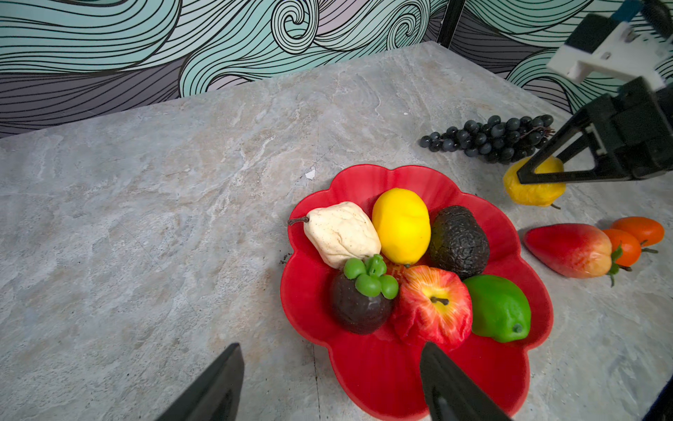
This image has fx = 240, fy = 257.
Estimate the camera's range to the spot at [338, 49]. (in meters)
0.608

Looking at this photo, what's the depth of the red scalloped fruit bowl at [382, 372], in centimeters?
20.0

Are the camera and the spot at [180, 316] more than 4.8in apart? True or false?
true

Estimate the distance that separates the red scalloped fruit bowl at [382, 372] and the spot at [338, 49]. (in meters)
0.665

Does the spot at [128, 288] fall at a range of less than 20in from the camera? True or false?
true

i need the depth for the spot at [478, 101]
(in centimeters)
50.8

